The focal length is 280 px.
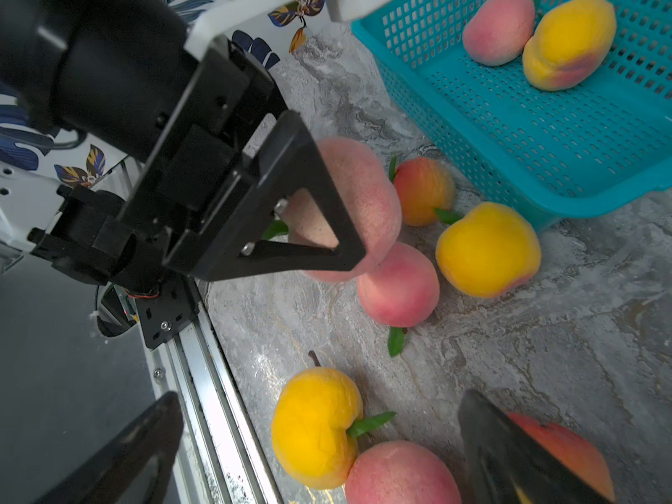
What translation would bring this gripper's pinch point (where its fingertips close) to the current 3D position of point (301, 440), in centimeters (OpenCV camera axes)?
(-2.2, 8.0, 11.2)

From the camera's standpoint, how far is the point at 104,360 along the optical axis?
1.183 feet

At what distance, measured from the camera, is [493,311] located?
27.9 cm

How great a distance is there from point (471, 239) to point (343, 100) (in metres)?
0.328

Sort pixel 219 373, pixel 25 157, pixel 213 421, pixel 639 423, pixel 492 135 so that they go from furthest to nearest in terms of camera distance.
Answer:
pixel 25 157
pixel 492 135
pixel 219 373
pixel 213 421
pixel 639 423

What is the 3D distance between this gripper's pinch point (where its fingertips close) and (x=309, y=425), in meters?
0.135

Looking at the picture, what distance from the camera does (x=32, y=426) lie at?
345mm

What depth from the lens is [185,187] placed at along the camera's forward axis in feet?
0.299

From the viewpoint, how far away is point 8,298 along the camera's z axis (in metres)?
0.460

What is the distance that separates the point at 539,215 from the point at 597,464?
0.534ft

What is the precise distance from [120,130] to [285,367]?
0.262 meters

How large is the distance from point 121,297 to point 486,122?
0.549m

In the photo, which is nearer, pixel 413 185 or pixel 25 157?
pixel 413 185

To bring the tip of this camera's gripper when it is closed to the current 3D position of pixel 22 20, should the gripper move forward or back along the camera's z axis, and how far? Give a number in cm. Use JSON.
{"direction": "back", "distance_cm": 2.3}

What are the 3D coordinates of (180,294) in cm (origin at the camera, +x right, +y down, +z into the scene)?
(-20.8, 5.2, 36.8)

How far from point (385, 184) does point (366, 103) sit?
0.348 metres

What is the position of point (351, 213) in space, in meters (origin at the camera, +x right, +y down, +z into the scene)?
(0.007, -0.018, 0.139)

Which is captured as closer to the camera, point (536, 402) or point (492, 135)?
point (536, 402)

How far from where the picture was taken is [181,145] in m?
0.085

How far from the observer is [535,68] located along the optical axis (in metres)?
0.338

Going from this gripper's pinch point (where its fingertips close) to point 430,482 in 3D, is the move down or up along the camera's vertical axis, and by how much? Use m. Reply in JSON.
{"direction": "down", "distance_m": 0.089}

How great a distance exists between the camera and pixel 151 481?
7.8 centimetres

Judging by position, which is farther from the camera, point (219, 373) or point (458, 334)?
point (219, 373)

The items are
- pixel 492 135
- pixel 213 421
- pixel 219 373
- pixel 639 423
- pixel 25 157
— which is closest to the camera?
pixel 639 423

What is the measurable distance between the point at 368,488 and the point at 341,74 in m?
0.530

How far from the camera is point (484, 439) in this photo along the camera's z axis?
0.284ft

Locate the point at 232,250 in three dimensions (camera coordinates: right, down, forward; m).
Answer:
(-0.037, -0.001, 0.099)
